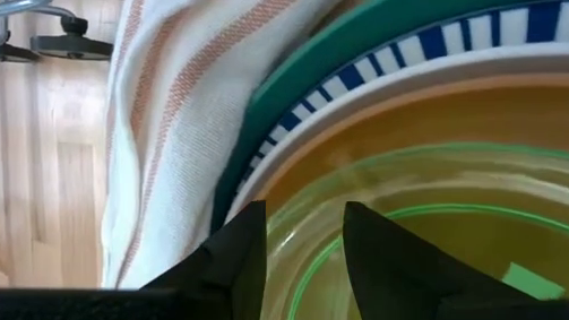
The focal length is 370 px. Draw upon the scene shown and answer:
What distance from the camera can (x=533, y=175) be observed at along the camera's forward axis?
10.6 centimetres

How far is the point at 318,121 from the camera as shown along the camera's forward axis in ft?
0.384

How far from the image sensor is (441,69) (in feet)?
0.336

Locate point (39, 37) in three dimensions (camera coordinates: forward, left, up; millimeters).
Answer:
(186, 132, 66)

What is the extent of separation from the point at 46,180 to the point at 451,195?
11.06 inches

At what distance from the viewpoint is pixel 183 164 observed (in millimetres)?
121

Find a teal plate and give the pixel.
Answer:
(370, 32)

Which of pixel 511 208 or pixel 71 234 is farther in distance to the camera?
pixel 71 234

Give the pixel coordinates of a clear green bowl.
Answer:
(438,243)

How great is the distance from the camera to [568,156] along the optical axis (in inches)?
4.00

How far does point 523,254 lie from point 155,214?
118 mm

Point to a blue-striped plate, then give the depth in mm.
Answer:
(483, 32), 102 mm

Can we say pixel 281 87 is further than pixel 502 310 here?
Yes

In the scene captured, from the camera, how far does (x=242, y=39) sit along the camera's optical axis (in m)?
0.114

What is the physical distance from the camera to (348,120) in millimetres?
116

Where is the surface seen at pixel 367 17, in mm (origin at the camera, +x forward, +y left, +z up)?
(111, -25, 43)

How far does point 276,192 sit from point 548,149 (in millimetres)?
79

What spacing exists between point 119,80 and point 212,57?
0.035m

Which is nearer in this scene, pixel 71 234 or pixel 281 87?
pixel 281 87

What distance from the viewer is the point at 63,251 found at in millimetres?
267
